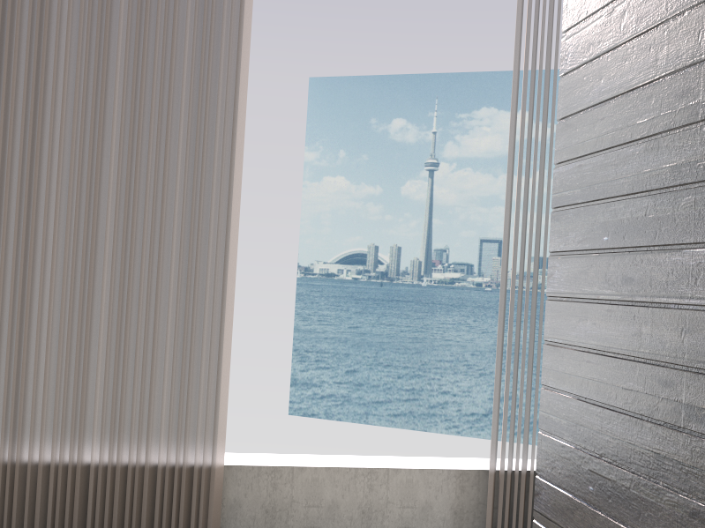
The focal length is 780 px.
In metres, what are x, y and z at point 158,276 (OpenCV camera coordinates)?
(-0.62, 0.04, 2.47)

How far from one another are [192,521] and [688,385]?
159 cm

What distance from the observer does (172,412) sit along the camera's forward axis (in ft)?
8.11

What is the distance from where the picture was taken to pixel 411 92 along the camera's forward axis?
3267 cm

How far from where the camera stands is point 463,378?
31480 millimetres

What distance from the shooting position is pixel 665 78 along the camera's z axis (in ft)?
5.80

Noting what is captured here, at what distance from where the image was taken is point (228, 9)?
2538 millimetres

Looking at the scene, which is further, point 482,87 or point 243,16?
point 482,87

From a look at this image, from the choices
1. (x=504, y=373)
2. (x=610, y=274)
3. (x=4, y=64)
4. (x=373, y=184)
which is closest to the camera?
(x=610, y=274)

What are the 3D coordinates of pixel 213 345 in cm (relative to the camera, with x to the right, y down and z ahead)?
(-45, 26, 251)

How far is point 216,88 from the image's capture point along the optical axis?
8.37ft

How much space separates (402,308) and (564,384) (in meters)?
30.3

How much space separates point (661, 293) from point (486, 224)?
3019cm

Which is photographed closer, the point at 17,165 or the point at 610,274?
the point at 610,274

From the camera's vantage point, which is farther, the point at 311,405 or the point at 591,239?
the point at 311,405

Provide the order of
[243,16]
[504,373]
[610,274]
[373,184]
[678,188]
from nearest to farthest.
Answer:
[678,188]
[610,274]
[243,16]
[504,373]
[373,184]

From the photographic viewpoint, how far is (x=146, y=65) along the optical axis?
247cm

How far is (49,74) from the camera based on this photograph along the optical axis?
243 cm

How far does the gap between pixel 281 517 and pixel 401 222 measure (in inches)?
1187

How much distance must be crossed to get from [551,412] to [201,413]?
1086 millimetres

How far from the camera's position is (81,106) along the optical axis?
8.04 ft

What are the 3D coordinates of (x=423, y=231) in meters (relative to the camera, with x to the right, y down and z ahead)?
(2.93, -1.34, 32.25)

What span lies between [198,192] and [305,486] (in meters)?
1.05
